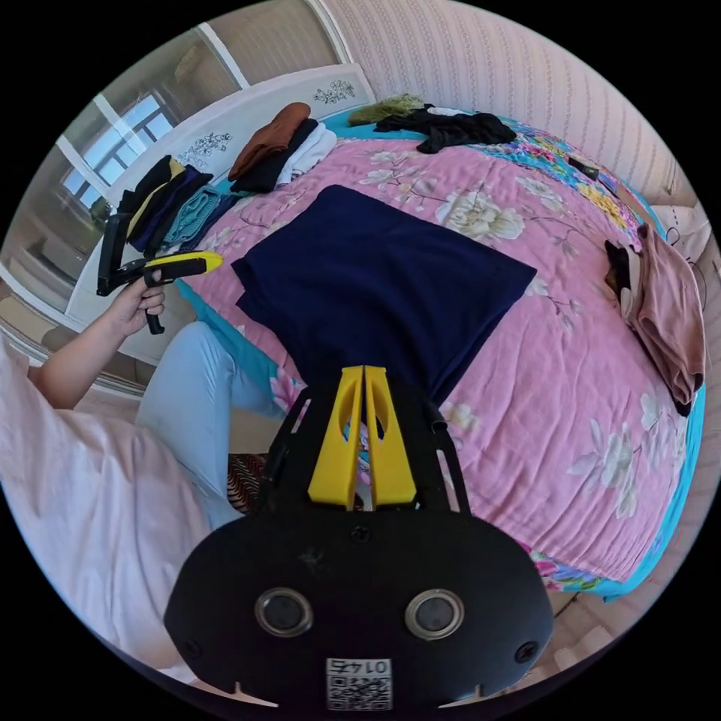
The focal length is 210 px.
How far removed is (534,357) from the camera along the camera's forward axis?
18.6 centimetres

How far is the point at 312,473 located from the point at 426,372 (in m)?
0.153

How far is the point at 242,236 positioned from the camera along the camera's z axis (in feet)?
1.234

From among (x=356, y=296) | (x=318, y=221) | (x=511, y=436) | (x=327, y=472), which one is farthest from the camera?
(x=318, y=221)

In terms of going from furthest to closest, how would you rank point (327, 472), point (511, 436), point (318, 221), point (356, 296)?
point (318, 221)
point (356, 296)
point (511, 436)
point (327, 472)

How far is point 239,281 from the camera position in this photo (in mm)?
331

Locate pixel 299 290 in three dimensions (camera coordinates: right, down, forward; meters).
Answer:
(-0.088, -0.110, 0.274)

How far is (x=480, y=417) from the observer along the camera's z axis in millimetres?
187

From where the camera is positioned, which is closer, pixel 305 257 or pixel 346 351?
pixel 346 351

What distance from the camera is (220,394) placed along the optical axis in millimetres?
350

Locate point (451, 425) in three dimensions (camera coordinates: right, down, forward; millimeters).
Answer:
(87, 55, 192)

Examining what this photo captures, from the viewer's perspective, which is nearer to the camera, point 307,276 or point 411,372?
point 411,372

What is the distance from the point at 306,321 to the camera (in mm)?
255

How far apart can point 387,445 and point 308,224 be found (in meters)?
0.378

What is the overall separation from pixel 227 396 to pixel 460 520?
446 millimetres

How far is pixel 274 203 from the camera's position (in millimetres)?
389

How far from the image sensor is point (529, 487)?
154 mm

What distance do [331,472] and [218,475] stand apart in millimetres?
334

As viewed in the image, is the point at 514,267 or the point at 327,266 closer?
the point at 514,267

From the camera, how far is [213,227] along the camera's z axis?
43.3cm

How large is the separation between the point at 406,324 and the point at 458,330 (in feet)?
0.176

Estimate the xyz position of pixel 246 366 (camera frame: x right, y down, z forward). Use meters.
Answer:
(-0.207, -0.006, 0.346)

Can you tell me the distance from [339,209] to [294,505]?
40.7 cm
